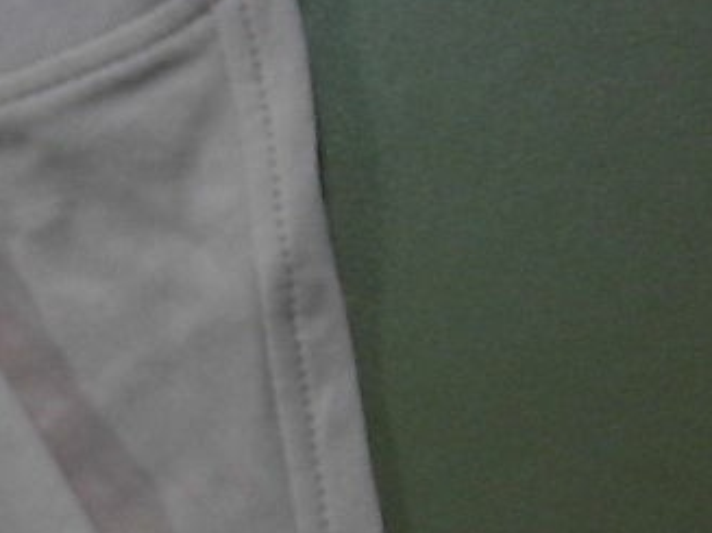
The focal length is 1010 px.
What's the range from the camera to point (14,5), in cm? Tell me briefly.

Point (14,5) sits 14.4 centimeters from the camera.

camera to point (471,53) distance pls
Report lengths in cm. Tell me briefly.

Point (471,53) appears at a camera distance of 14.5 centimeters.

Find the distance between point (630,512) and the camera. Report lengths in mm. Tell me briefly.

The depth of point (630,512) is 142 millimeters.

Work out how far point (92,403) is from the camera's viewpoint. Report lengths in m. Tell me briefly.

Seen from the camera, point (92,403) lies at a depth of 0.142 meters.

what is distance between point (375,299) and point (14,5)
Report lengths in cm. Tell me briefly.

The distance from point (375,299) to point (14,5) is 6.8 centimeters.

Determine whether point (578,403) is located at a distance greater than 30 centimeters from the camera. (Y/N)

N.

